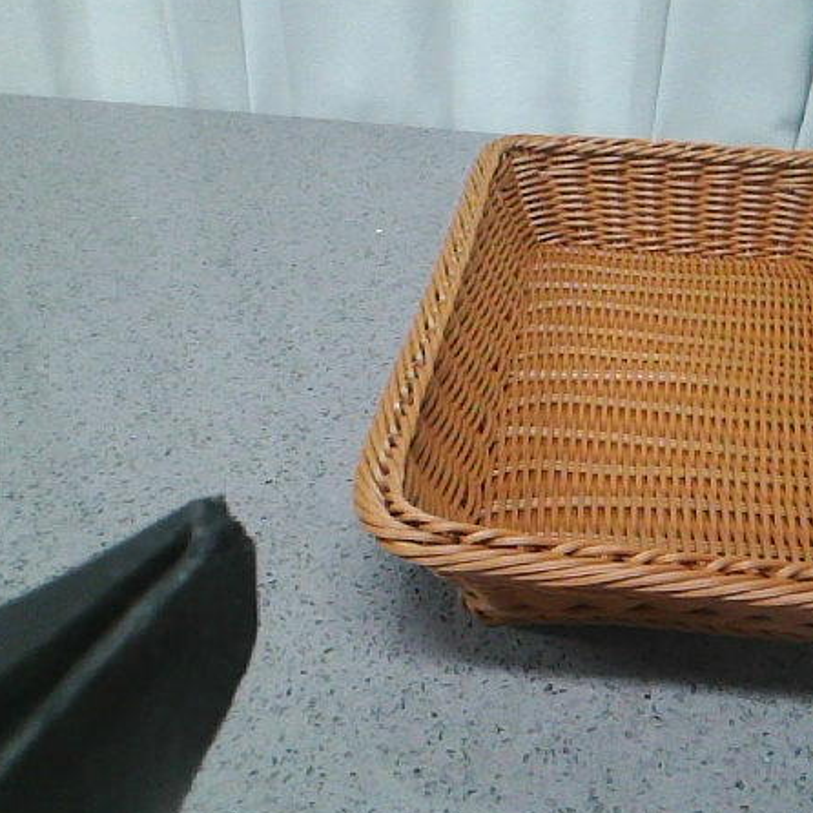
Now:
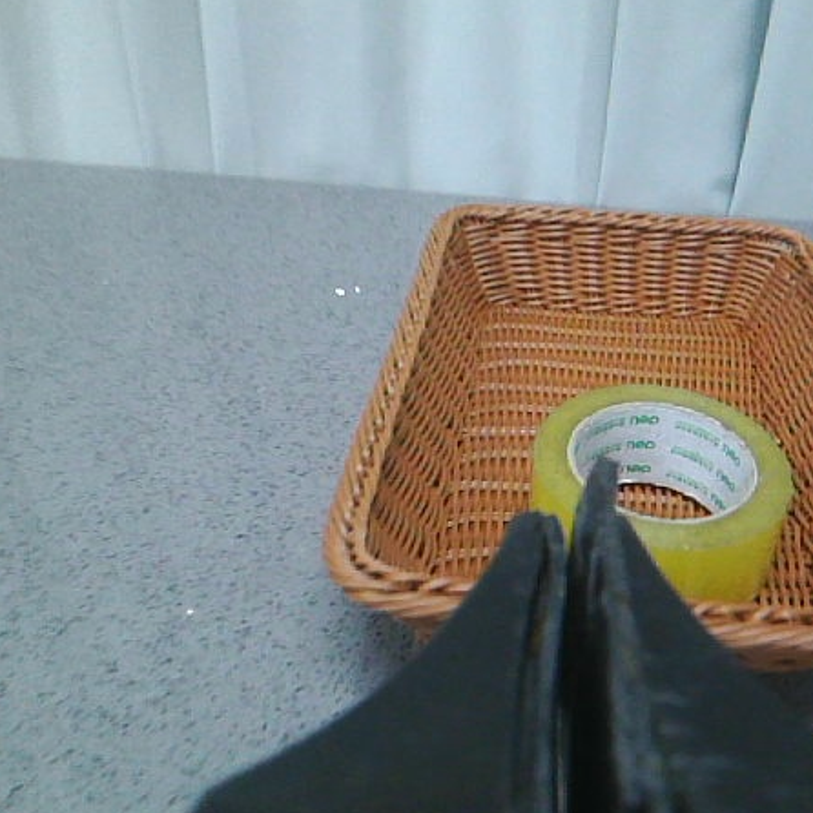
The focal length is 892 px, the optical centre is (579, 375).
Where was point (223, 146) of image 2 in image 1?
[259, 85]
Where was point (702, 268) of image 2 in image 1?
[770, 205]
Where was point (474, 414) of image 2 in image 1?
[522, 357]
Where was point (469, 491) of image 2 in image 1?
[517, 438]
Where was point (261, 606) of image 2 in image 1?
[289, 557]
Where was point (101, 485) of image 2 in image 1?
[121, 426]
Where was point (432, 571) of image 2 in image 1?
[477, 522]
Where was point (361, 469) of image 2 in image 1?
[399, 407]
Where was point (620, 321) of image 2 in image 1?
[680, 262]
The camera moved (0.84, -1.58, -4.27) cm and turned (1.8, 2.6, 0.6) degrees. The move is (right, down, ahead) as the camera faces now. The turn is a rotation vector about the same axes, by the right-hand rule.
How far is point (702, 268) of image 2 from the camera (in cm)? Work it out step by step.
In image 1: (770, 205)
Lens distortion: small
With the camera's turn undone = (770, 205) rotated by (-1.8, -2.6, -0.6) degrees = (726, 233)
Disparity in y = 233 - 268 = -35 px
Pixels from centre = 233 - 375 = -142 px
Depth = (focal length * move down - pixels from centre * move ahead) / disparity = (892 * (-1.58) - (-142) * (-4.27)) / (-35) = (-1409.36 - 606.34) / (-35) = -2015.7 / (-35) = 57.6 cm
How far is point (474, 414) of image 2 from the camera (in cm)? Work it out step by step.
In image 1: (522, 357)
Lens distortion: small
With the camera's turn undone = (522, 357) rotated by (-1.8, -2.6, -0.6) degrees = (481, 386)
Disparity in y = 386 - 414 = -28 px
Pixels from centre = 386 - 375 = 11 px
Depth = (focal length * move down - pixels from centre * move ahead) / disparity = (892 * (-1.58) - 11 * (-4.27)) / (-28) = (-1409.36 - (-46.97)) / (-28) = -1362.39 / (-28) = 48.7 cm
